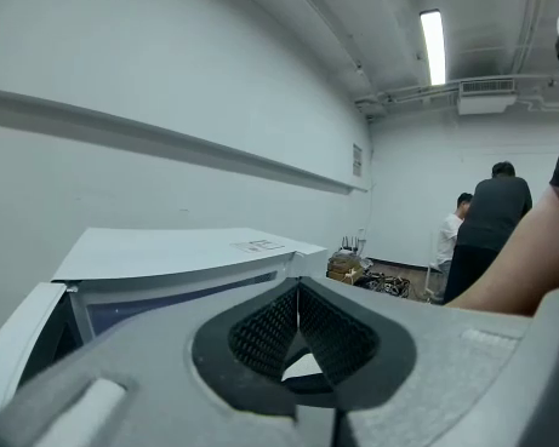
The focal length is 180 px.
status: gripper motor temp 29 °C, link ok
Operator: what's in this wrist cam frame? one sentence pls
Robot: A gripper with black textured fingers fills the foreground of a white-walled room, with a white boxy object on the left and people in the background on the right.
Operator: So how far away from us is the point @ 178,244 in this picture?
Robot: It's roughly 33 cm from the lens.
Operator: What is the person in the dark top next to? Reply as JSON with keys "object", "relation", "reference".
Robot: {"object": "person in dark top", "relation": "next to", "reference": "person in white top"}
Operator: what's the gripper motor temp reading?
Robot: 29 °C
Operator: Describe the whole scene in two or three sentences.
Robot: It's a plain indoor room with white walls, a lit ceiling light and exposed pipes overhead. A gray gripper body with black mesh-like fingers is up close, and a white boxy object sits to the left. At the back there's a pile of clutter near the corner, two people facing away or turned aside, and someone's bare arm at the right edge.
